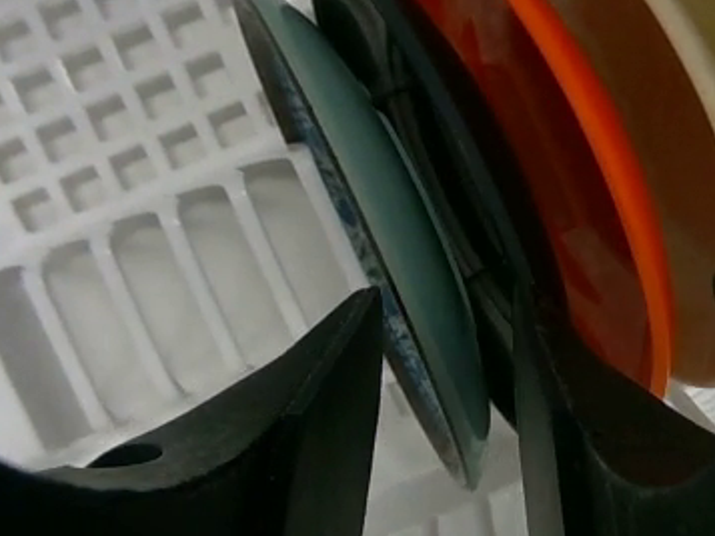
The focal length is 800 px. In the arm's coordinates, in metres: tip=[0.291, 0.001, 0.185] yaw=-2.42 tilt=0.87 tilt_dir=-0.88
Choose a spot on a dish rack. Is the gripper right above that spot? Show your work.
Dish rack: at (81, 231)
Where the gripper would land: (447, 296)
Offset right in the picture ≈ -0.136 m
Offset up in the picture ≈ 0.009 m
Picture right, in the arm's axes = (cos(yaw), sin(yaw)) = (cos(-2.42), sin(-2.42)) = (-0.751, -0.661)
Picture up, in the arm's axes = (-sin(yaw), cos(yaw)) = (0.661, -0.751)
Move = offset right · picture right + offset up · picture up = -0.136 · (-0.751, -0.661) + 0.009 · (0.661, -0.751) = (0.108, 0.083) m
Goal = tip + move = (0.291, 0.001) + (0.108, 0.083) = (0.399, 0.084) m
Length of the move = √(0.108² + 0.083²) = 0.136 m
Lined up (within 0.02 m)? 0.136 ≥ 0.02, so no
